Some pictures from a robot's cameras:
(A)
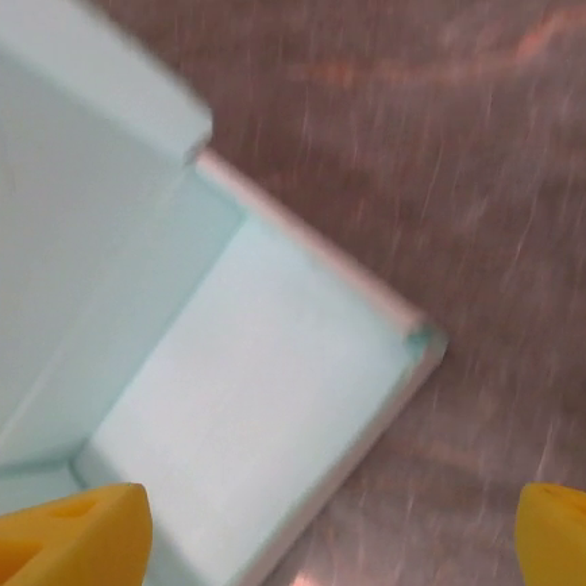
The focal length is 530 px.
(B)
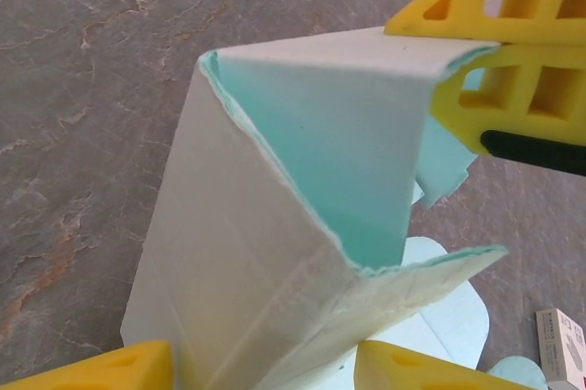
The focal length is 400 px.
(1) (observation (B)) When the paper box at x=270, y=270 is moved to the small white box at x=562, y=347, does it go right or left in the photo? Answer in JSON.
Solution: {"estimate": "right"}
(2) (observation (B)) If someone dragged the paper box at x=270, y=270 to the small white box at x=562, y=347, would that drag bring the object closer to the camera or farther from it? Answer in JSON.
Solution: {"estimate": "farther"}
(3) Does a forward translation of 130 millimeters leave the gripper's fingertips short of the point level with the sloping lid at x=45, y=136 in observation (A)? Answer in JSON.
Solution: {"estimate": false}
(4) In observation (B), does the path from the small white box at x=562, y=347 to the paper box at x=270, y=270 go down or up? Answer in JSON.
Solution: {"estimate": "up"}
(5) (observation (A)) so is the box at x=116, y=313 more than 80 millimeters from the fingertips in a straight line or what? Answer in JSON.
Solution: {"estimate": true}
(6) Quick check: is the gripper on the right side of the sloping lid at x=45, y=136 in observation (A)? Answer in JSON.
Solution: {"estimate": true}
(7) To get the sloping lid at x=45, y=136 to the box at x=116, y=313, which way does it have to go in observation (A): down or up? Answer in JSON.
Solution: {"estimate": "down"}
